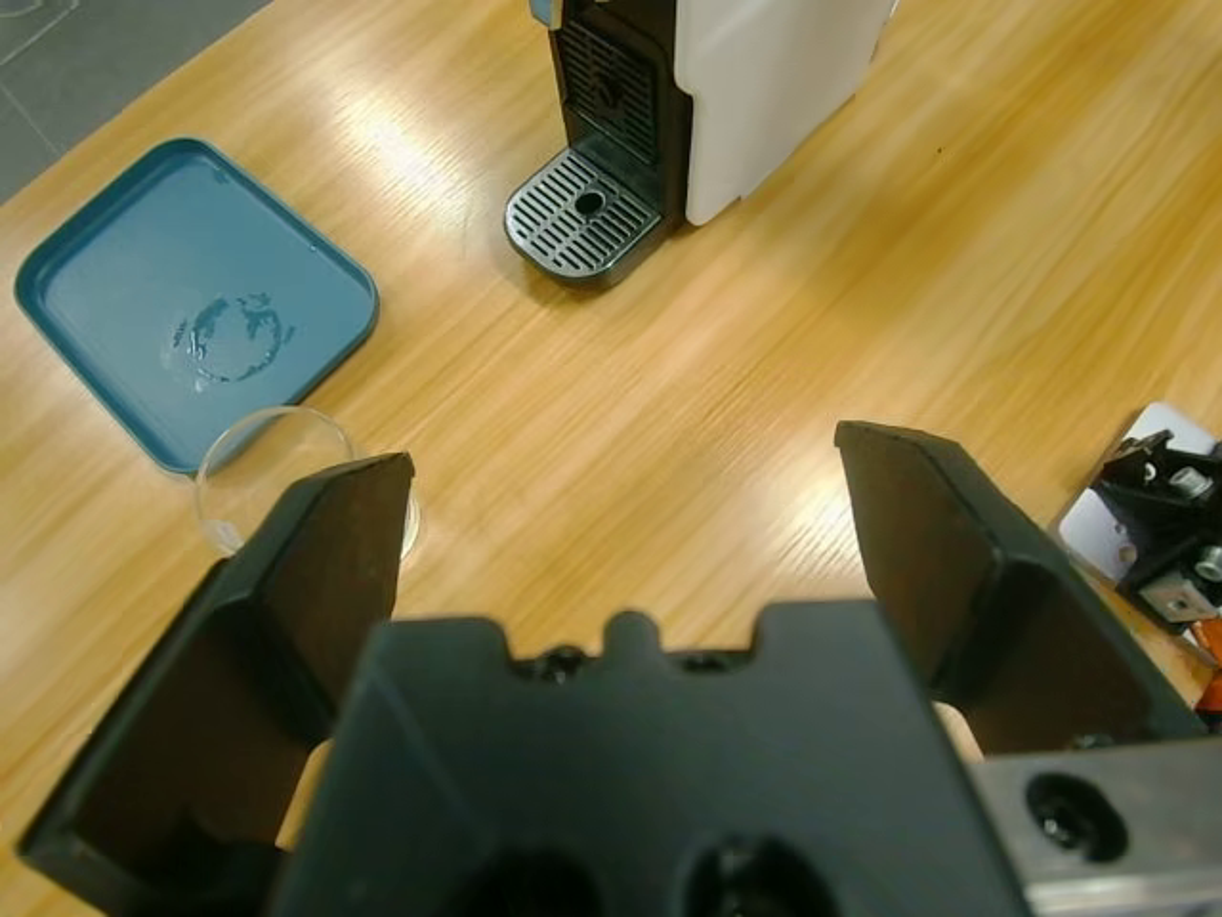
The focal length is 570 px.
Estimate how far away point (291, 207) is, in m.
0.39
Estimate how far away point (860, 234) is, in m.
0.37
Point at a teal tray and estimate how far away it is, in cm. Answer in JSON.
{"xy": [193, 295], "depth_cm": 37.5}
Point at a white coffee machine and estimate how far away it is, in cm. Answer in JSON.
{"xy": [736, 86], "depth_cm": 28.8}
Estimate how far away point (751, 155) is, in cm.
34.8
